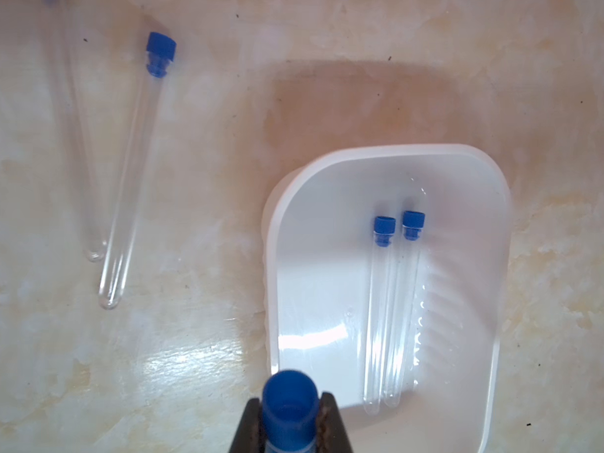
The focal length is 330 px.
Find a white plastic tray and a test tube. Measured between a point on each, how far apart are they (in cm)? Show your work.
White plastic tray: at (419, 444), depth ≈ 27.8 cm
Test tube: at (162, 46), depth ≈ 19.1 cm
Gap across the image ≈ 32.7 cm
Depth gap = 27.8 - 19.1 = 8.7 cm
Straight-line distance = √(gap across the image² + depth gap²) = √(32.7² + 8.7²) = 33.8 cm
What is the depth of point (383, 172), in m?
0.250
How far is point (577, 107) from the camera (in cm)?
29.6
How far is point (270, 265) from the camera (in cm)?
17.5
